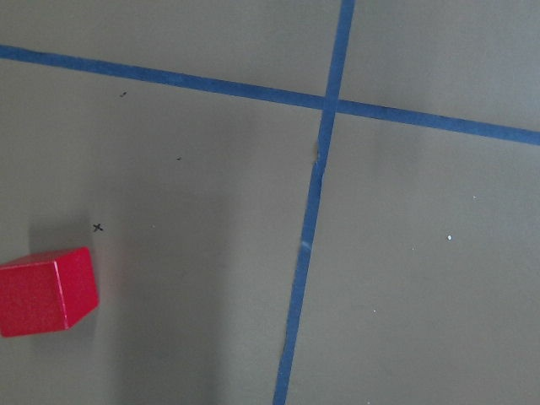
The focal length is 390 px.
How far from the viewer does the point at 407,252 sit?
0.31 m

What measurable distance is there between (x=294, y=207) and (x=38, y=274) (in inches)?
7.38

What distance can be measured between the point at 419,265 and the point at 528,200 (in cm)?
9.8

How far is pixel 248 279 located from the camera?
0.31 meters

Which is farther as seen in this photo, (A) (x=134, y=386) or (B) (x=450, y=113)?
(A) (x=134, y=386)

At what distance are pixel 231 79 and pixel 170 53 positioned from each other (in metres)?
0.05

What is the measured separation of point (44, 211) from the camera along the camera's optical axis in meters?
0.31

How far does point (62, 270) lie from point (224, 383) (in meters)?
0.16

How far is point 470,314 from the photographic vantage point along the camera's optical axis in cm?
31.2

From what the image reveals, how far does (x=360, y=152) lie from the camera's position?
30.4 cm

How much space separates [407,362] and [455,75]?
230mm

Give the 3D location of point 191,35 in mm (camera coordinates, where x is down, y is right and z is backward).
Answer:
(-127, -62, -300)

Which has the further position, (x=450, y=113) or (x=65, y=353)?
(x=65, y=353)

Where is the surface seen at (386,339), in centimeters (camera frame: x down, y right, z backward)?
(11.2, 9.4, -31.5)

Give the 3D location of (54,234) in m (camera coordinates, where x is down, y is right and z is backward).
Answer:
(0.027, -0.175, -0.315)

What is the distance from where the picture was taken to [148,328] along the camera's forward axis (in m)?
0.32

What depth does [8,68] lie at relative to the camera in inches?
12.01

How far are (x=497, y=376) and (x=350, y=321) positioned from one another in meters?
0.13

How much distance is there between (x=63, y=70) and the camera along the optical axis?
304 millimetres

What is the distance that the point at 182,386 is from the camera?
0.32 m
